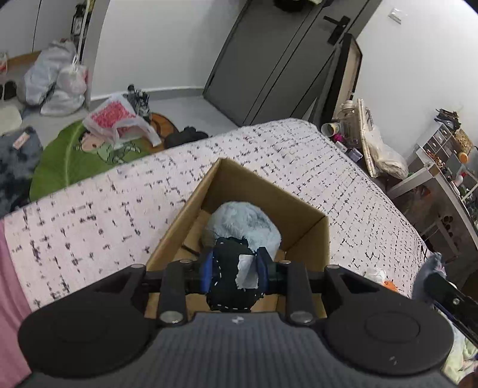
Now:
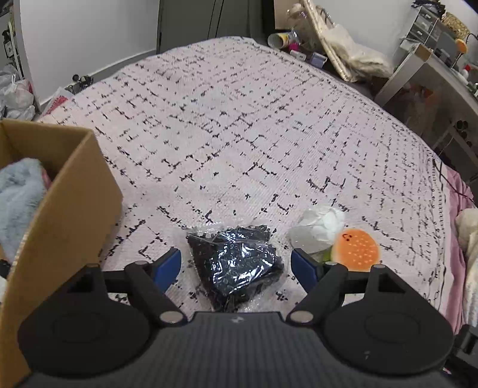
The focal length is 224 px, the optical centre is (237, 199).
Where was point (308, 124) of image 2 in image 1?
[360, 216]
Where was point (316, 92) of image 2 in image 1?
[360, 190]
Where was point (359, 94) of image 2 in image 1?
[382, 192]
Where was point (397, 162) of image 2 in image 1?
[401, 247]
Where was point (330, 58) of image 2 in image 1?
[365, 156]
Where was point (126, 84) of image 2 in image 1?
[256, 149]
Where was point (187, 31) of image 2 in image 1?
[240, 83]
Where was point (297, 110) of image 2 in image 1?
[353, 204]
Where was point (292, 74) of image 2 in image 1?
[346, 171]
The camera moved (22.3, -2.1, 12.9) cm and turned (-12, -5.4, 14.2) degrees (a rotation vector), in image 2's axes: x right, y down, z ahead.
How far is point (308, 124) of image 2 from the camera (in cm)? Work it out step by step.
In image 1: (360, 216)
Lens distortion: too large to triangulate
Depth by eye ≈ 31.4 cm
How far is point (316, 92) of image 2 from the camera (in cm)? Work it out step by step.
In image 1: (360, 190)
Lens distortion: too large to triangulate
Depth by eye ≈ 39.4 cm
